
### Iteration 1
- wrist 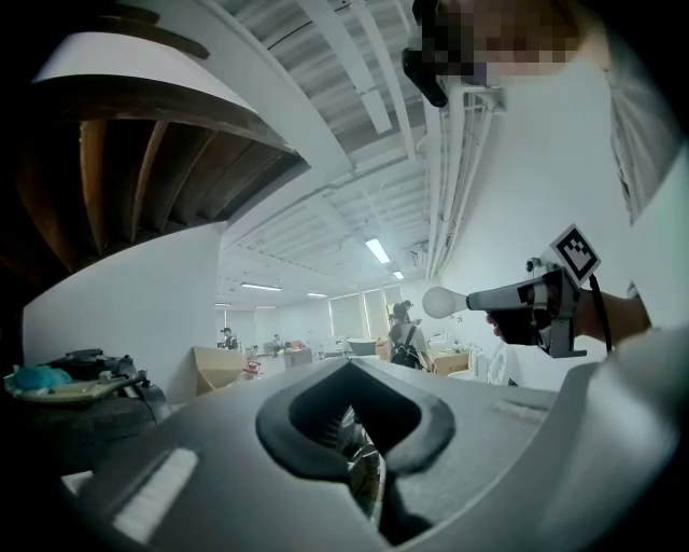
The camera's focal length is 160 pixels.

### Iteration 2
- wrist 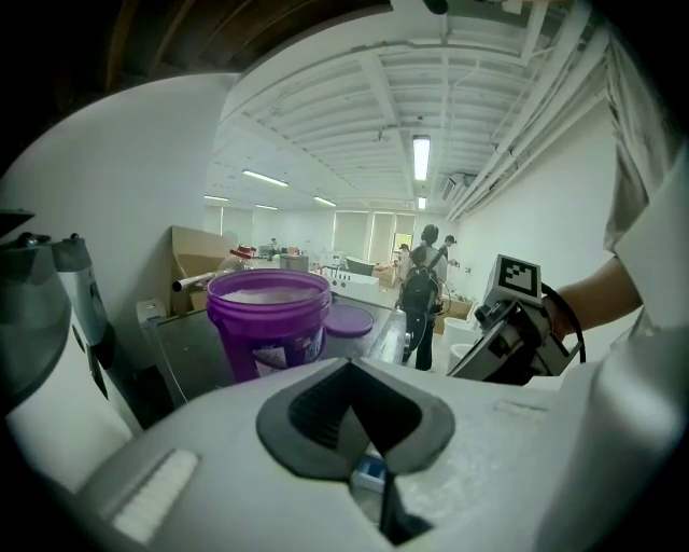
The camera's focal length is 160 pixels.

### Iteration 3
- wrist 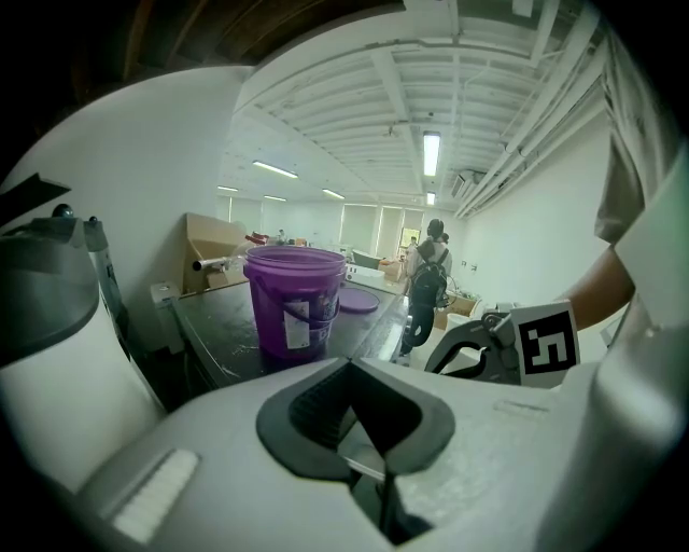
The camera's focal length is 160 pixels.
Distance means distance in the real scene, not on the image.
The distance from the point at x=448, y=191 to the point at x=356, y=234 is 9.2 feet.
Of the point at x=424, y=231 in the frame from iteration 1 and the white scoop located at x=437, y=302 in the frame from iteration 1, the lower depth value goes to the white scoop located at x=437, y=302 in the frame from iteration 1.
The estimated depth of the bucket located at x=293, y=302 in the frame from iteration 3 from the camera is 0.7 feet.
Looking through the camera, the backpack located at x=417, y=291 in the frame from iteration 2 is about 4.7 feet away.
